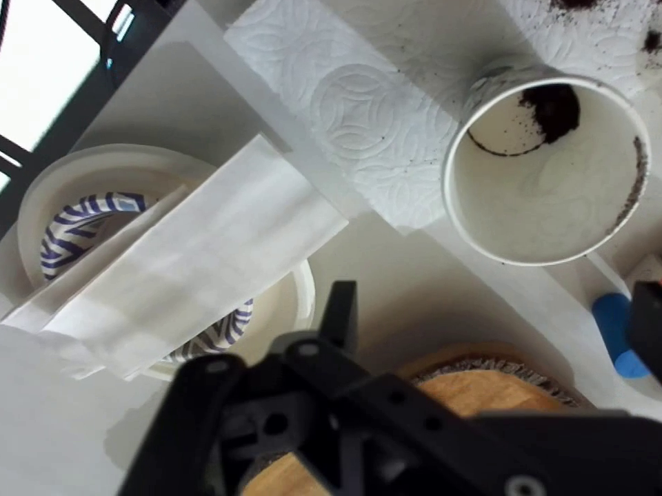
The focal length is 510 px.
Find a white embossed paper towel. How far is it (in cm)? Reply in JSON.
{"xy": [358, 116], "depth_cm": 31.9}
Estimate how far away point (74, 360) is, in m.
0.435
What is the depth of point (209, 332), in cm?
39.6
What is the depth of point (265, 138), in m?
0.304
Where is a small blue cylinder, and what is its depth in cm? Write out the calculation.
Location: (614, 330)
Edge pixels: (606, 293), (631, 379)
Size in pixels = √((631 − 606)² + (379 − 293)²) = 90 px
Real size ≈ 6.5 cm
Distance = focal length × real size / size in pixels = 510 × 6.5 / 90 = 36.8 cm
